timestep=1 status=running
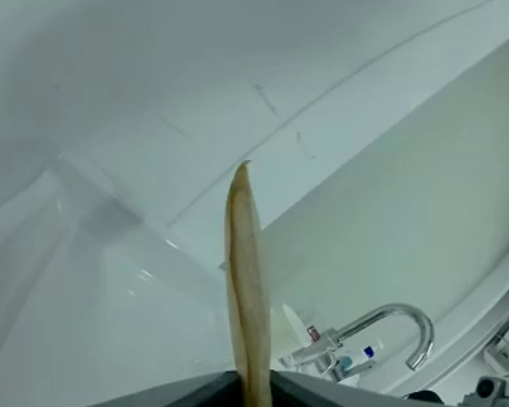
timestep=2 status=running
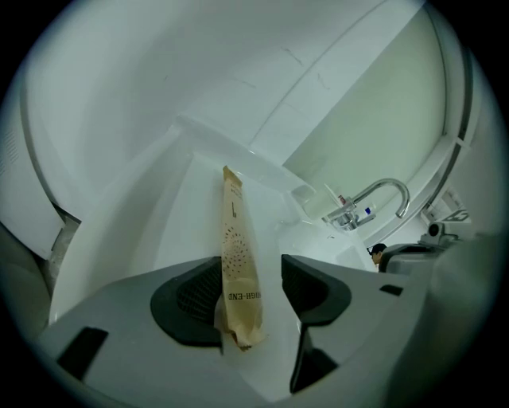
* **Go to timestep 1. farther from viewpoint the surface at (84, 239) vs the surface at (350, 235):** The surface at (350, 235).
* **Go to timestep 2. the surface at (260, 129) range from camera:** 22 cm.
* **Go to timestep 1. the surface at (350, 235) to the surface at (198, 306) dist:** 45 cm.
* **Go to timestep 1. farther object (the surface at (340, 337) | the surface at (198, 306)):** The surface at (340, 337).
